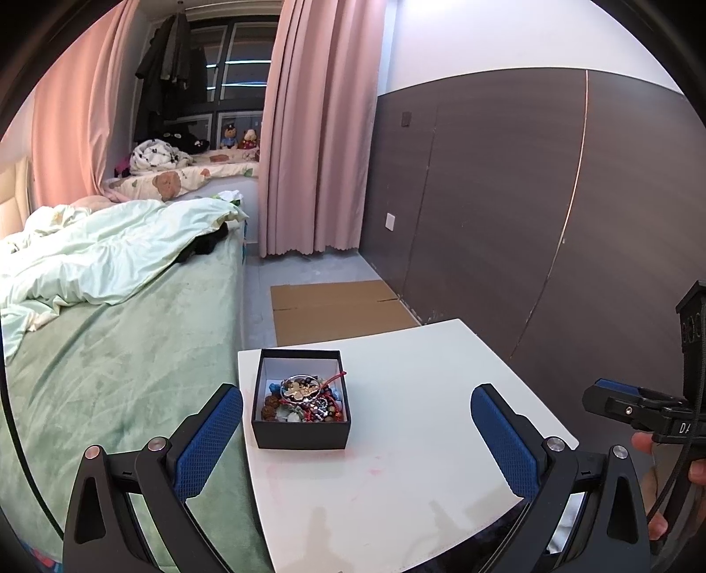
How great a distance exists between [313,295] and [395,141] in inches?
40.12

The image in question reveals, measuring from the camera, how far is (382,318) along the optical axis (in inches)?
52.82

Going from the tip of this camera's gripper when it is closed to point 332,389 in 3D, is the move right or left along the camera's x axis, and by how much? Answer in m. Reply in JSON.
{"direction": "left", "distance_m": 0.028}

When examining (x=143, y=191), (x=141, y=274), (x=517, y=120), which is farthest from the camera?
(x=143, y=191)

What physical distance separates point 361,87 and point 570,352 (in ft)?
5.755

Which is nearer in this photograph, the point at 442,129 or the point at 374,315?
the point at 442,129

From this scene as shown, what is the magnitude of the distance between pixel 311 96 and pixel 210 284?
1.372 m

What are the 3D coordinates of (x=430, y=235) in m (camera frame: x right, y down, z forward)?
(0.349, -0.330, 1.197)

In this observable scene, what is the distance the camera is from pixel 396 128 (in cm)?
132.2

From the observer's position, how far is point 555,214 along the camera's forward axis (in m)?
0.594

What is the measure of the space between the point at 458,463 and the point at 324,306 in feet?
3.764

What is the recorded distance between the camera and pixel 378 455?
0.292 meters

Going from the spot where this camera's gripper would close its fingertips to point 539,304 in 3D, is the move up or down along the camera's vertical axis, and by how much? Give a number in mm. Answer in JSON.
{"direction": "up", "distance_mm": 41}

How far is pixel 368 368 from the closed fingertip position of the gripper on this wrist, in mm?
298

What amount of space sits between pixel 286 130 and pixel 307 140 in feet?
0.479

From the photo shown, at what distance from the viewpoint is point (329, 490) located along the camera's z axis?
0.246 m

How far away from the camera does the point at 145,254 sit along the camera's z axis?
1.913 feet

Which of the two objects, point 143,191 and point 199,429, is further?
point 143,191

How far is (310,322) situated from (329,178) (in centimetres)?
94.8

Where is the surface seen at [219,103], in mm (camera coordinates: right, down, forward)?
(-1271, -1905, 1775)

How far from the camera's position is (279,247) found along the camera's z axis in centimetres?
173.9

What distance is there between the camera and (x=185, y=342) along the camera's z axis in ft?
1.338

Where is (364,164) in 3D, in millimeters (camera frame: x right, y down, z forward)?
(64, -946, 1632)

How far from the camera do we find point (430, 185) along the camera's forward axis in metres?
1.141

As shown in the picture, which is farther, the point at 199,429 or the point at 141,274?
the point at 141,274

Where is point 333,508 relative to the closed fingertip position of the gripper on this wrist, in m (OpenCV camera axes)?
(-0.023, 0.177, 0.096)

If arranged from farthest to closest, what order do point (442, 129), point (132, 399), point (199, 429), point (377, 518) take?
point (442, 129) > point (132, 399) > point (377, 518) > point (199, 429)
